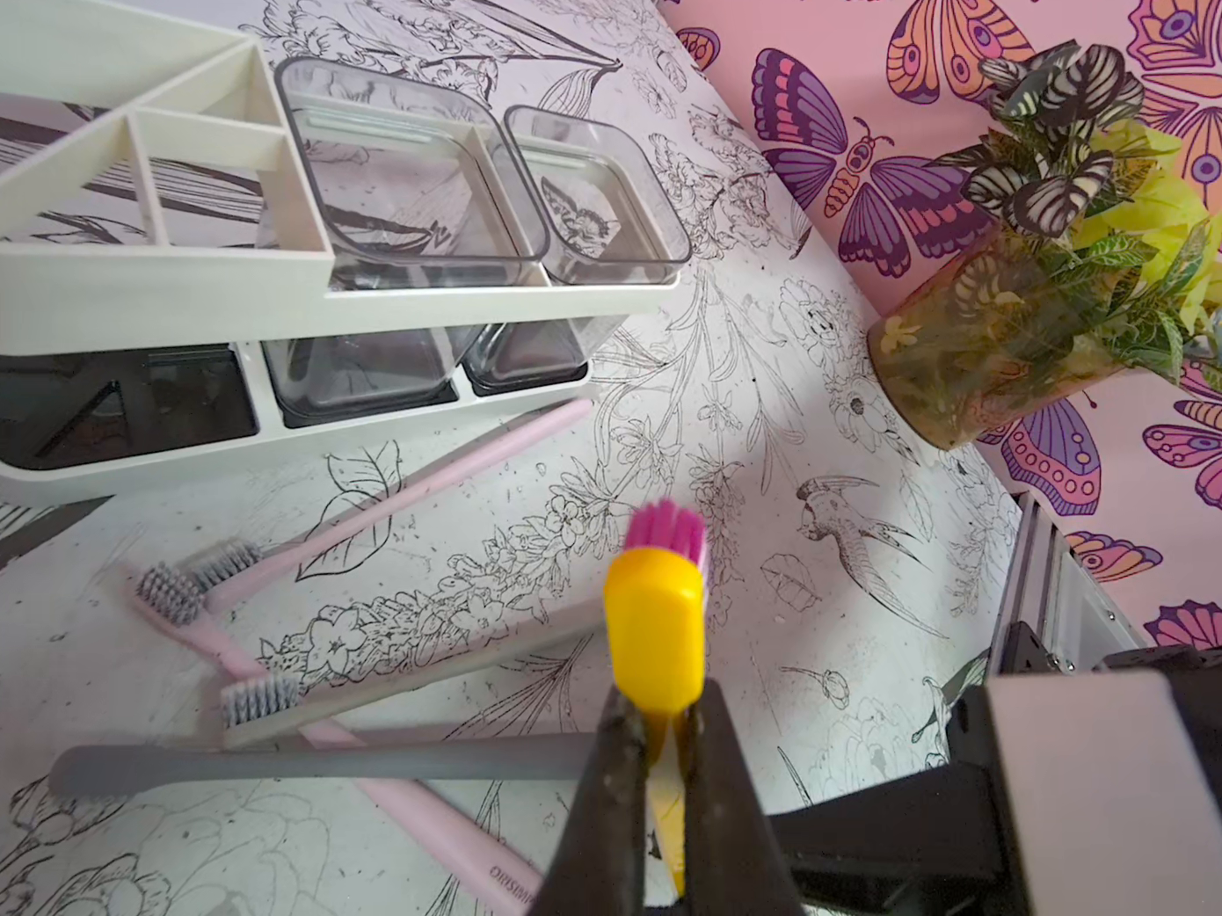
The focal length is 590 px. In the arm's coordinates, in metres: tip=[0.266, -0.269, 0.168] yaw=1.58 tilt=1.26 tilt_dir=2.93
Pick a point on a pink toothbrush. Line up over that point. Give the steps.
Pink toothbrush: at (236, 573)
Going straight down, the gripper lands at: (395, 823)
Error right in the picture ≈ -0.070 m
Error up in the picture ≈ 0.059 m
Picture right, in the arm's axes = (cos(yaw), sin(yaw)) = (cos(1.58), sin(1.58)) = (-0.009, 1.000)
Picture up, in the arm's axes = (-sin(yaw), cos(yaw)) = (-1.000, -0.009)
Move = error right · picture right + error up · picture up = -0.070 · (-0.009, 1.000) + 0.059 · (-1.000, -0.009) = (-0.058, -0.071) m
New position = tip + move = (0.266, -0.269) + (-0.058, -0.071) = (0.208, -0.340) m
Length of the move = √((-0.058)² + (-0.071)²) = 0.092 m
Lined up before the move (within 0.02 m)? 0.092 ≥ 0.02, so no
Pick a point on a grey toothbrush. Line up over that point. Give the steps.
Grey toothbrush: at (95, 771)
Going straight down, the gripper lands at: (395, 823)
Error right in the picture ≈ -0.081 m
Error up in the picture ≈ 0.006 m
Picture right, in the arm's axes = (cos(yaw), sin(yaw)) = (cos(1.58), sin(1.58)) = (-0.009, 1.000)
Picture up, in the arm's axes = (-sin(yaw), cos(yaw)) = (-1.000, -0.009)
Move = error right · picture right + error up · picture up = -0.081 · (-0.009, 1.000) + 0.006 · (-1.000, -0.009) = (-0.005, -0.081) m
New position = tip + move = (0.266, -0.269) + (-0.005, -0.081) = (0.261, -0.350) m
Length of the move = √((-0.005)² + (-0.081)²) = 0.081 m
Lined up before the move (within 0.02 m)? 0.081 ≥ 0.02, so no
